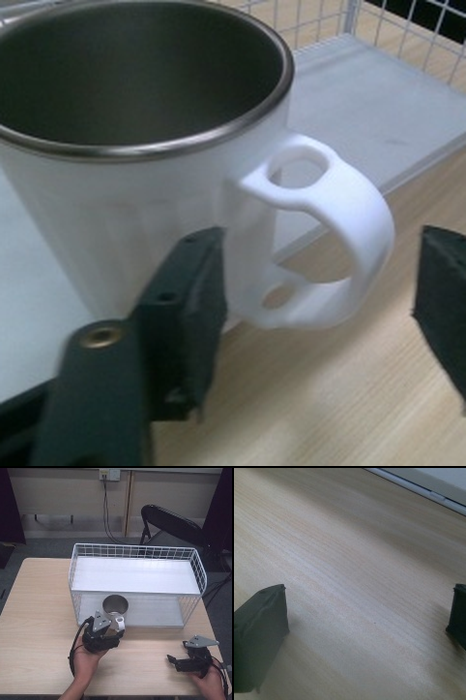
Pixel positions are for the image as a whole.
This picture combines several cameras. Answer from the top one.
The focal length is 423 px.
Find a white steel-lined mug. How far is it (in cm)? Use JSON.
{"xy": [133, 165], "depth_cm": 10.0}
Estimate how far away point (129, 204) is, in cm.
10.9
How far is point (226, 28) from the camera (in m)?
0.144
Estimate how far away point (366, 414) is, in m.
0.173
